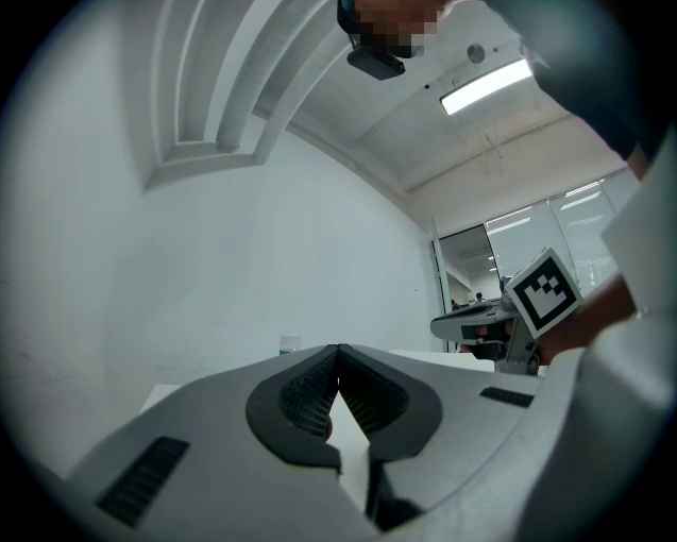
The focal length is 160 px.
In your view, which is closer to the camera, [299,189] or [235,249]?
[235,249]

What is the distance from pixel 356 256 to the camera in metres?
1.182

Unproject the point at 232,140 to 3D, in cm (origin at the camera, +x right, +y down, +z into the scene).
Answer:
(-58.5, -71.9, 63.7)

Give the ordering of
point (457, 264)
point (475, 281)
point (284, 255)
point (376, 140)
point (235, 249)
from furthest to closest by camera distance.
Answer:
point (457, 264)
point (475, 281)
point (376, 140)
point (284, 255)
point (235, 249)

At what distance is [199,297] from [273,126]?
875 millimetres

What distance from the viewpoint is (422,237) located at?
7.619 ft

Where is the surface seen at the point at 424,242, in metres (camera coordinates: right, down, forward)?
(1.364, -0.446, 2.346)

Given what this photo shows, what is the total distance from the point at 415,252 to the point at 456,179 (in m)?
1.826

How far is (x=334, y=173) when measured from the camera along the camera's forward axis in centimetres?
124.6

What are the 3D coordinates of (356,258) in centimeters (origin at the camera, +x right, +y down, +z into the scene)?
(13.3, -9.1, 117.5)

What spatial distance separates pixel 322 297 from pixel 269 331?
346mm

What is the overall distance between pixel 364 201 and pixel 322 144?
34.81 inches

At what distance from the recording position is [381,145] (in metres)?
2.070

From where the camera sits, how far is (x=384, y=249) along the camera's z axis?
4.807ft

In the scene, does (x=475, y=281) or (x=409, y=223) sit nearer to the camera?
(x=409, y=223)

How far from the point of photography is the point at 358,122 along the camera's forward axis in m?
1.616

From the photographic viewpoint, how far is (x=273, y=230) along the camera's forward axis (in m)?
0.801

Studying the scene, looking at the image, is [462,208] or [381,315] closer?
[381,315]

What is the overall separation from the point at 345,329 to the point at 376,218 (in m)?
1.092

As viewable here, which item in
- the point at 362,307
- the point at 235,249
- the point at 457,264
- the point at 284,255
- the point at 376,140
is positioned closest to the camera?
the point at 235,249

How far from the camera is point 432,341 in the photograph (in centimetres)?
180.1

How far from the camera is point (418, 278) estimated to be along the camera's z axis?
184.1 centimetres

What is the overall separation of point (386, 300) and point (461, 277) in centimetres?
251.8
